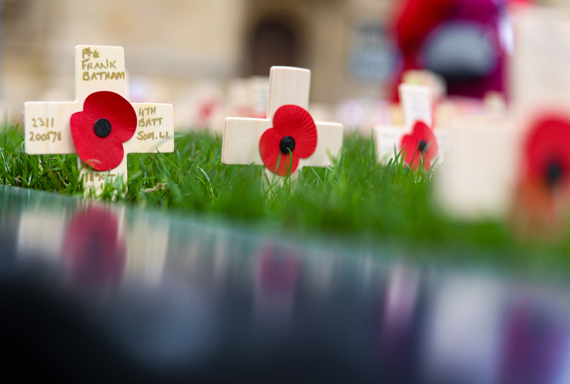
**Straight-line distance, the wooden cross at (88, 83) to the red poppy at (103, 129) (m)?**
0.027 meters

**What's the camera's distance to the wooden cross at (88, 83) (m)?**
0.466 meters

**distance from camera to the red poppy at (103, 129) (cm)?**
46.3 centimeters

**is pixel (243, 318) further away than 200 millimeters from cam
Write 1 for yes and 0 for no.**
1

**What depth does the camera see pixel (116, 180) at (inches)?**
18.0 inches

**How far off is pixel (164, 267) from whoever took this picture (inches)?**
11.9 inches

